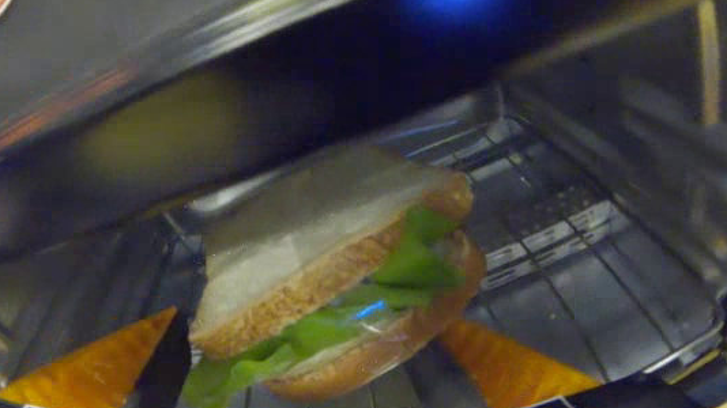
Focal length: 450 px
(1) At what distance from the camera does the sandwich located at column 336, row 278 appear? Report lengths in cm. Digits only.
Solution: 12.0
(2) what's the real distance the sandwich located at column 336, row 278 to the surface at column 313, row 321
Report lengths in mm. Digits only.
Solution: 16
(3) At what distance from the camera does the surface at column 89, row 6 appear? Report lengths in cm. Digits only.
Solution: 39.0
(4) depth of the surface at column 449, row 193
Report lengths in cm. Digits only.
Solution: 12.7
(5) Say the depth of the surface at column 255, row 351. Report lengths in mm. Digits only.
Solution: 120
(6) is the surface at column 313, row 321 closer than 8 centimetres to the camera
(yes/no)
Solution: No.
